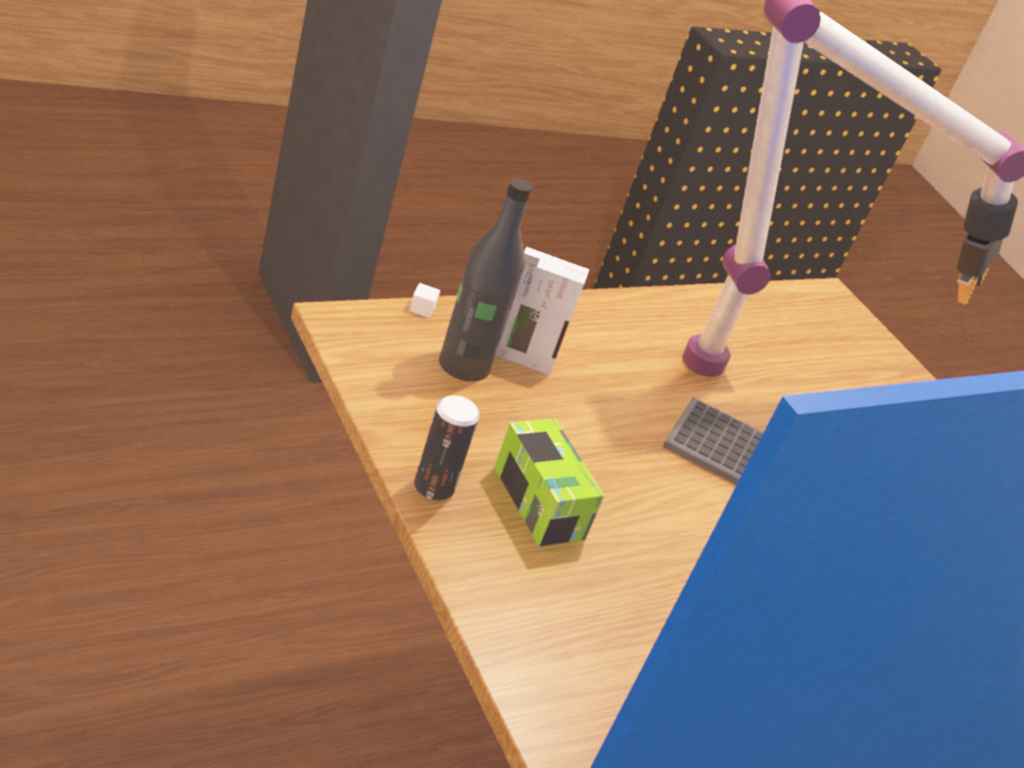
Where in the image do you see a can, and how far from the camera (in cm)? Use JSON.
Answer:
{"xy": [446, 448], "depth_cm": 152.3}

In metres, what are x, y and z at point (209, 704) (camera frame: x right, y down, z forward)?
(-0.556, 0.589, 2.339)

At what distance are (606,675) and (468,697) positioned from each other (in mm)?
1129

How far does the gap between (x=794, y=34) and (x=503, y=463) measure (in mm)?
653

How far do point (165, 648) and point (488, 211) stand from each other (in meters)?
1.988

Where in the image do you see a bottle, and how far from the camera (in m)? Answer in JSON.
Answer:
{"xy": [487, 292], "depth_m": 1.694}

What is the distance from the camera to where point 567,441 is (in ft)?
5.296

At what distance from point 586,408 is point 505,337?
0.155 metres

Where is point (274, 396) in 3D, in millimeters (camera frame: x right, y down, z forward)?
(-568, 30, 3048)

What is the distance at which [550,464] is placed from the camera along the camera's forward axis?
5.152 ft

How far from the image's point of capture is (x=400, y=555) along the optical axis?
9.046 ft

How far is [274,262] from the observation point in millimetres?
3289

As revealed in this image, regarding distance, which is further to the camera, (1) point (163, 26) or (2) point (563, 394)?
(1) point (163, 26)

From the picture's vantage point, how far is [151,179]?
3.627m

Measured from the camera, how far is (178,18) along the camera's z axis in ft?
12.707

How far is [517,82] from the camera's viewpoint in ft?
14.386

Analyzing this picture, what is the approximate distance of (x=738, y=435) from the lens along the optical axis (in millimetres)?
1837

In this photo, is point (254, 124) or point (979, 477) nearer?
point (979, 477)

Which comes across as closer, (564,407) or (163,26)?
(564,407)
